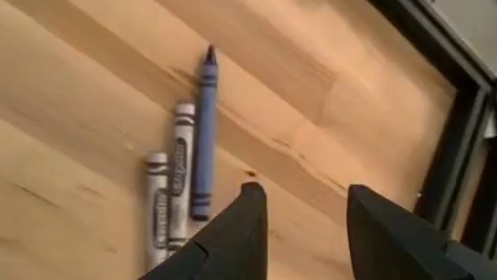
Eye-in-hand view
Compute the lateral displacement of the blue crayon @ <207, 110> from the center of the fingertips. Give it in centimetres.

4.5 centimetres to the left.

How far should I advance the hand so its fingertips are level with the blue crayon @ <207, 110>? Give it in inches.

About 4.5 inches.

